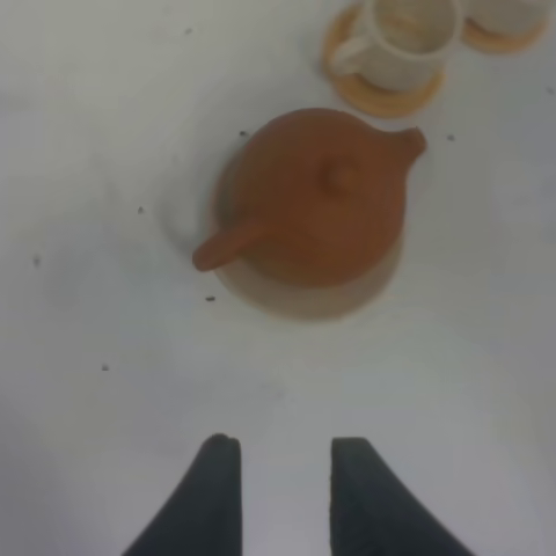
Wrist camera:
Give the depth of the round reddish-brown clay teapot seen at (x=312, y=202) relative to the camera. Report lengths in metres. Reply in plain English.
0.325 m from the camera.
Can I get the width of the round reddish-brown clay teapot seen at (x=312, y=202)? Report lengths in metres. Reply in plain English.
Around 0.089 m, I'd say.
